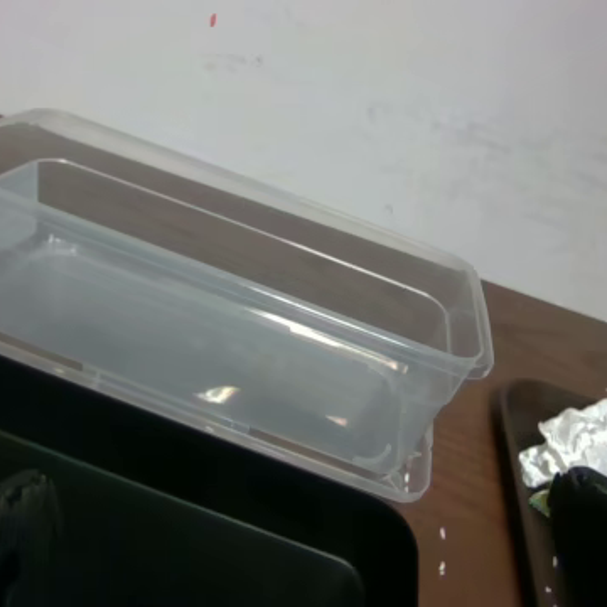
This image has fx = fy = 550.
Prompt: Robot, how far up or down in your own frame do you need to shift to line up with the black tray seen at (203, 525)? Roughly is fine.
Response: down 14 centimetres

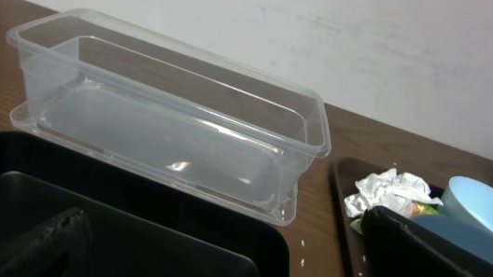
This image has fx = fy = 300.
Prompt: Robot, how far up or down in your own frame do you need to shift to line up with the black tray seen at (170, 238)? Roughly is fine.
Response: down 14 centimetres

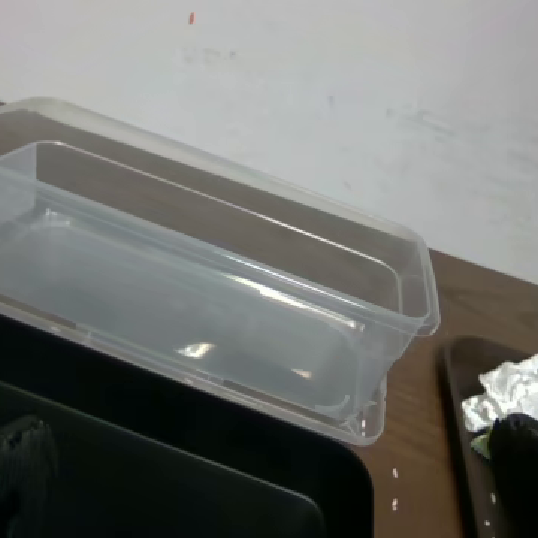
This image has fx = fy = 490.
Prompt: Robot, how far up or down in your own frame do you need to shift to line up with the black tray seen at (183, 465)? Roughly is fine.
Response: down 14 centimetres

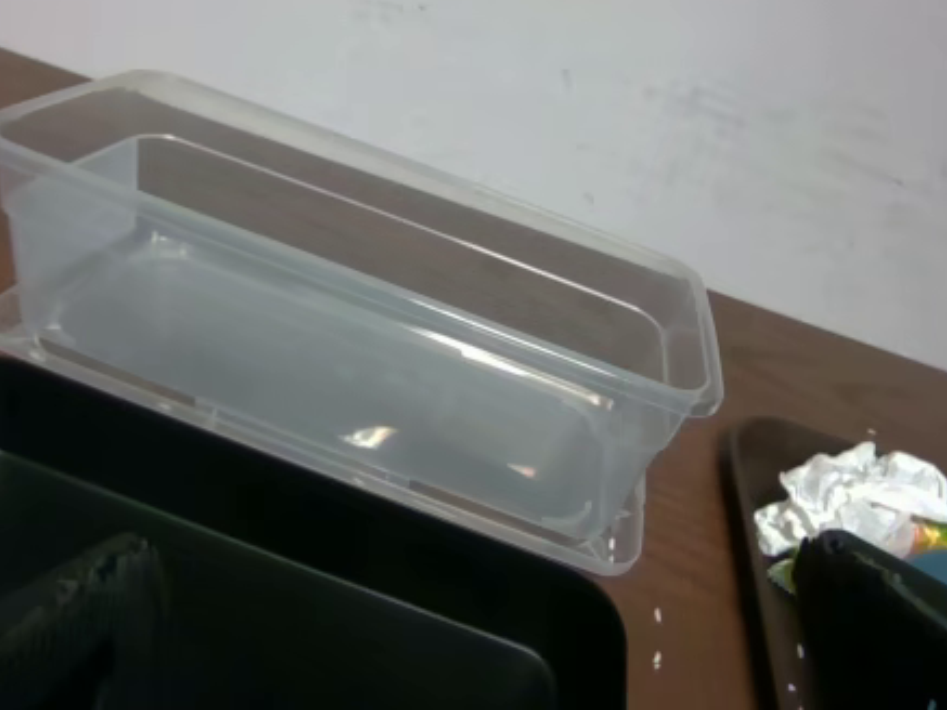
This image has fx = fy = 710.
Prompt: Robot, how far up or down in your own frame do you need to shift to line up with the black tray seen at (349, 605)? Roughly is fine.
Response: down 14 centimetres

